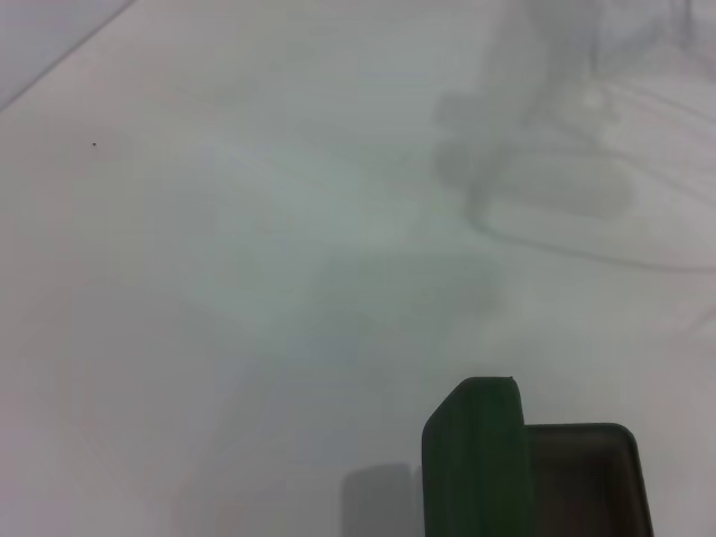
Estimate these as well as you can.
Q: Pixel (600, 101) closer than pixel (241, 357)? Reply YES or NO.
A: NO.
Q: In this photo, does pixel (172, 263) lie less than 200 mm from the point the shot was taken from? Reply YES or NO.
A: NO.
Q: How far off is pixel (36, 55) from whoever took this picture? Reply in plain English.
A: Somewhere near 447 mm.
Q: Estimate how far from the lens pixel (406, 444) is. Reply in plain English.
A: The camera is 312 mm from pixel (406, 444).
